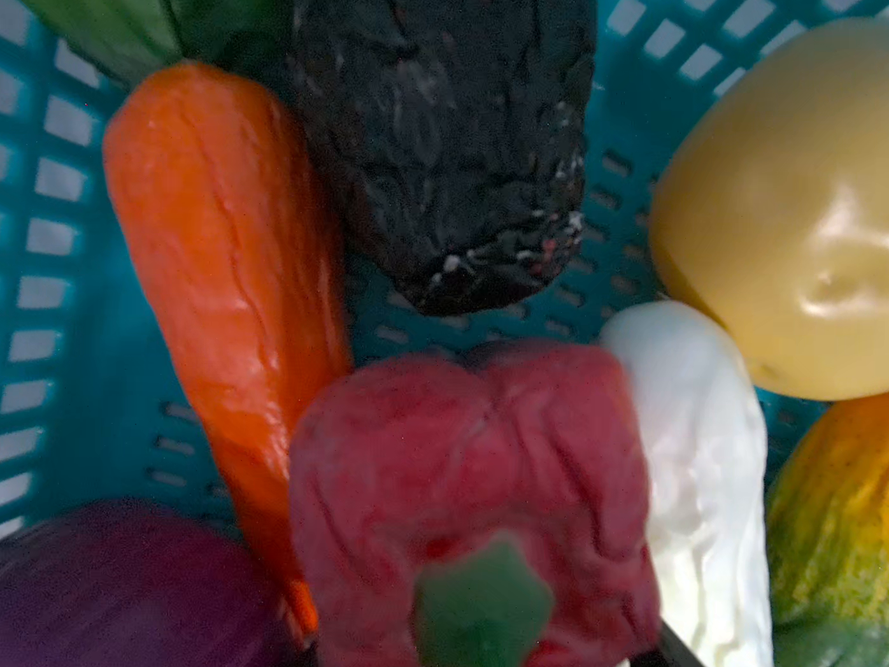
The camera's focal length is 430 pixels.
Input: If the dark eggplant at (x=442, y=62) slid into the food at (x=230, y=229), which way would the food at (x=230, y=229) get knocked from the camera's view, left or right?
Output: Left
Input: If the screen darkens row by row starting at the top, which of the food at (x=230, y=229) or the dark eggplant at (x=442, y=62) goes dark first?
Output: The dark eggplant
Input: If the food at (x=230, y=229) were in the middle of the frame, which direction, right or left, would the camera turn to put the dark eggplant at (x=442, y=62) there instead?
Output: Right
